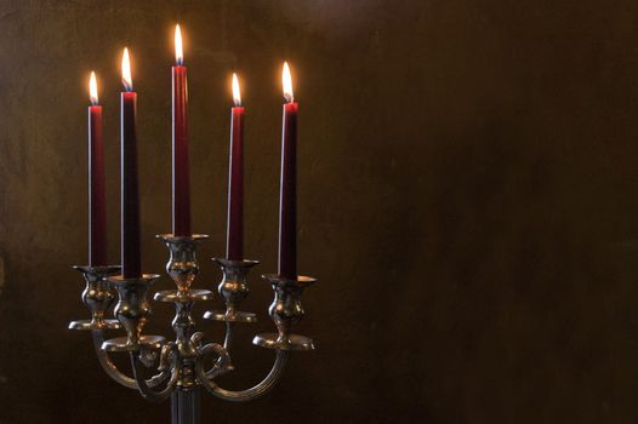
From this vantage point, how far off is the red candle at <130, 175>?
Roughly 1.35 m from the viewpoint.
How distant is the candelabra arm at <248, 391> from the spot at <132, 305>?
roughly 0.18 m
How much distance separates the camera from the candle flame at <126, 70>?
It's about 1.42 m away.
The candelabra arm at <248, 391> — depth?
The camera is 1.45 m from the candelabra arm at <248, 391>.
I'd like to know the distance between the candle flame at <126, 70> and the candle holder cup at <286, 314>.
About 0.33 m apart.
Is the gap between the camera and the candle holder cup at <286, 314> smaller than 0.9 m? Reply YES or NO.
NO
From the camera, how far is the spot at <132, 305>?
It's 1.36 m away.
How far off is the spot at <132, 268> from whoever took this picture?
The depth is 1.36 m.
